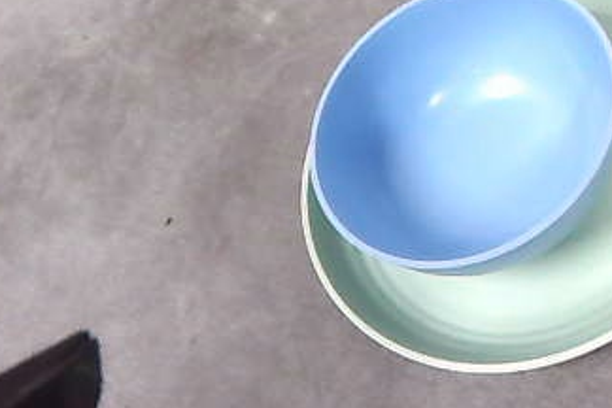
Input: Are the gripper fingertips closer than 26 in to the blue bowl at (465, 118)?
Output: Yes.
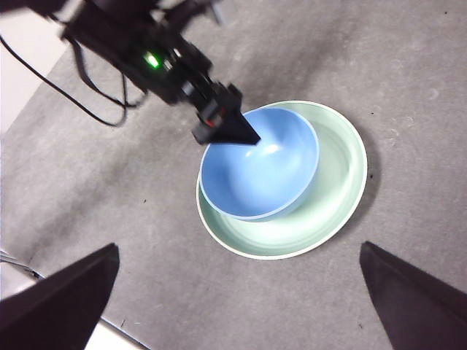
Input: Are the gripper fingertips closer than 4 in to the green plate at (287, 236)?
Output: No.
